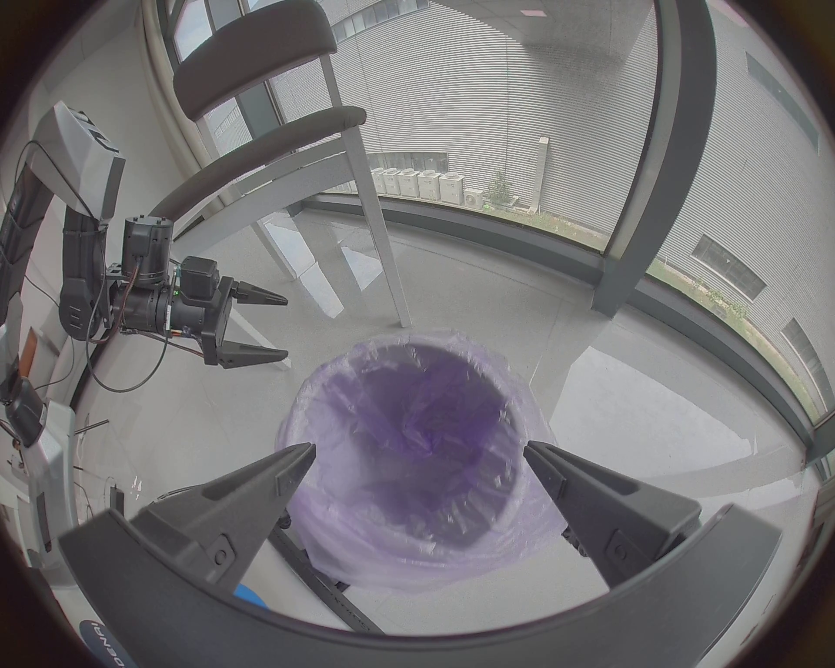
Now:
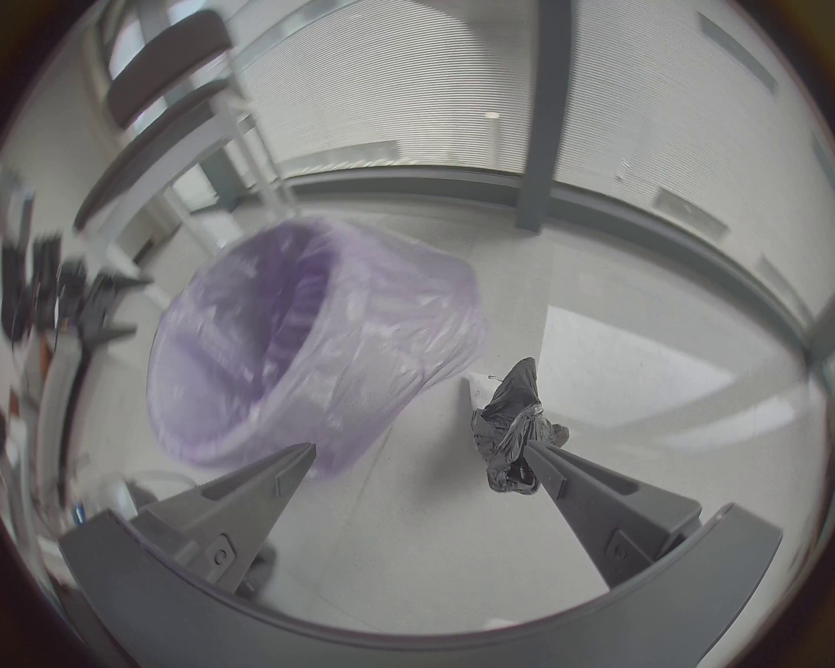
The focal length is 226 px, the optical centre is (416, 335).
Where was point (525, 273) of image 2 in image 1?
[597, 363]
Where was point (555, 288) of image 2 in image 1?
[618, 381]
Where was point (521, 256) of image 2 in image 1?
[596, 344]
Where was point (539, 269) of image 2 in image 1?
[609, 361]
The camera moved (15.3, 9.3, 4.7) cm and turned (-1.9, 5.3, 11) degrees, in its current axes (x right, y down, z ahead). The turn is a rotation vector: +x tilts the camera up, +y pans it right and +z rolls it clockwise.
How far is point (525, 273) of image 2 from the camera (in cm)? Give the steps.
In image 1: (597, 363)
Lens distortion: too large to triangulate
Depth by eye ≈ 40.2 cm
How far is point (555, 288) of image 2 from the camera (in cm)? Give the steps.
In image 1: (618, 381)
Lens distortion: too large to triangulate
Depth by eye ≈ 37.4 cm
